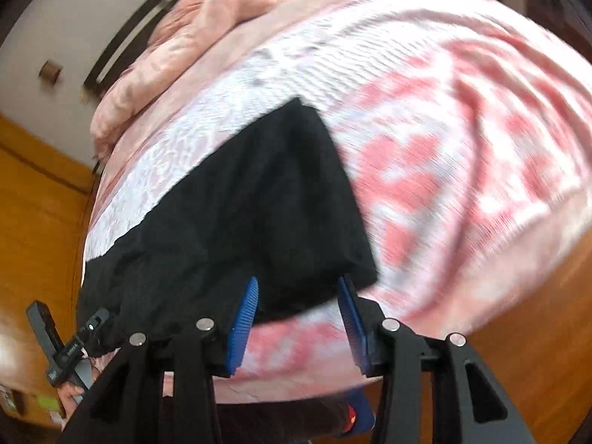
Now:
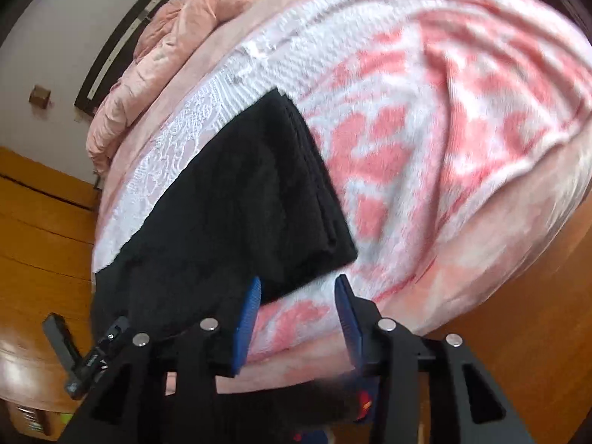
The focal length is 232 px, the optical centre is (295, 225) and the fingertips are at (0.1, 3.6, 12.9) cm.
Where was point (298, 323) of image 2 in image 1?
[317, 344]
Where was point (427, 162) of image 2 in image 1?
[455, 196]
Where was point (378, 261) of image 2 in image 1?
[402, 287]
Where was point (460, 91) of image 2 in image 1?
[488, 128]
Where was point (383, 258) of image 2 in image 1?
[407, 285]
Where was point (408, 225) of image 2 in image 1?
[434, 255]
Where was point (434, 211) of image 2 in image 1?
[458, 243]
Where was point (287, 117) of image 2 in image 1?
[311, 127]
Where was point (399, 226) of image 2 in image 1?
[425, 256]
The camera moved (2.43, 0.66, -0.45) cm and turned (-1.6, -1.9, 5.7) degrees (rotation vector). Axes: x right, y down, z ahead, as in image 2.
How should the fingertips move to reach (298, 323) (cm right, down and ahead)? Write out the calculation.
In image 1: (317, 344)
Lens distortion: noticeable, but triangulation still works here
Corrected for the turn = (317, 344) rotated by (1.6, 1.9, -5.7) degrees = (336, 333)
Shift in x = 336 − 298 = 38 px
Pixels from centre = 336 − 295 = 41 px
Depth = (focal length × move right − pixels from centre × move ahead) / shift = (232 × 2.43 − 41 × (-0.45)) / 38 = (563.76 − (-18.45)) / 38 = 582.21 / 38 = 15.3 cm
Right of the camera ≈ 0.2 cm
Down from the camera ≈ 7.0 cm
From the fingertips = (right, down, depth) − fingertips = (0.2, 7.0, 15.3) − (0.1, 3.6, 12.9) = (0.1, 3.4, 2.4) cm
Would the fingertips close on that exact spot? no
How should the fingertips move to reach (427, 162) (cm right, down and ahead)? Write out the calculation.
In image 1: (455, 196)
Lens distortion: too large to triangulate
Depth ≈ 13.2 cm
Right of the camera ≈ 8.7 cm
Down from the camera ≈ -4.1 cm
From the fingertips = (right, down, depth) − fingertips = (8.7, -4.1, 13.2) − (0.1, 3.6, 12.9) = (8.6, -7.7, 0.3) cm
Would the fingertips close on that exact spot? no
